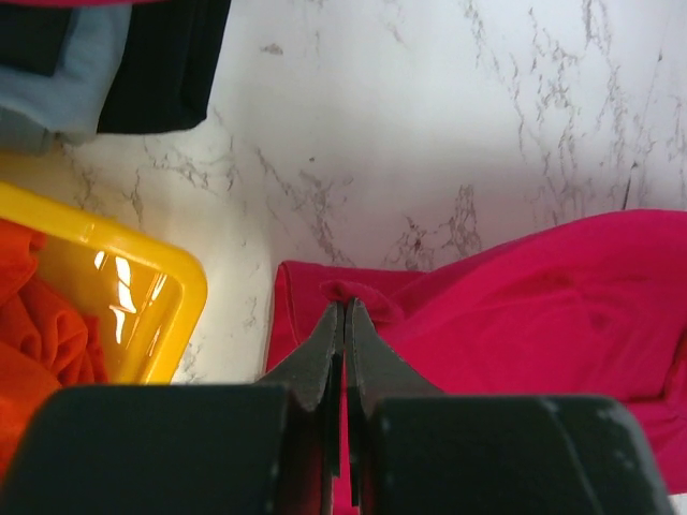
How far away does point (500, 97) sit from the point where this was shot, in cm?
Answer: Estimated at 28.2 centimetres.
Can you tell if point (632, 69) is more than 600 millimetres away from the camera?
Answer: No.
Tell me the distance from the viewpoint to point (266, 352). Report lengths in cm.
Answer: That's 25.7 centimetres.
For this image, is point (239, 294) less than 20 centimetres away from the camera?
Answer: No.
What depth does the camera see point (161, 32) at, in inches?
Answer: Maybe 7.3 inches.
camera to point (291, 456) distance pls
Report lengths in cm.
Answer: It's about 4.1 centimetres away.
